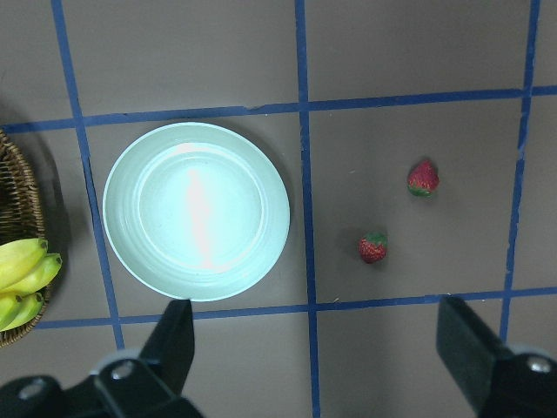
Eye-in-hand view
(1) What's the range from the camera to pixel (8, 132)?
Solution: Roughly 429mm.
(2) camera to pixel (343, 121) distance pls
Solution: It's about 436mm away.
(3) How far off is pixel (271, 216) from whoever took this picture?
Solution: Around 447mm.
